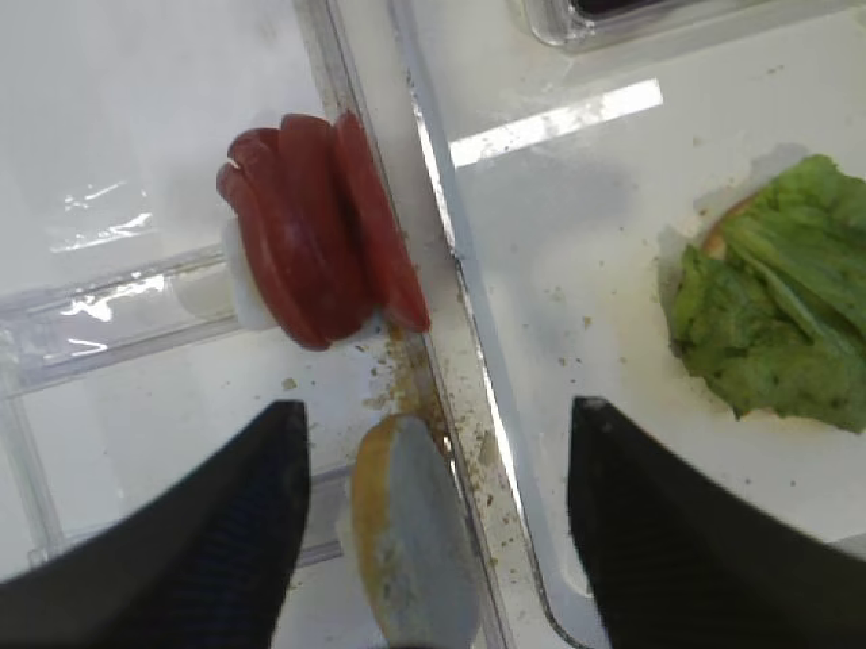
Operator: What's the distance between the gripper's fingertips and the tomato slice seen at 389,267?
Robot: approximately 101 millimeters
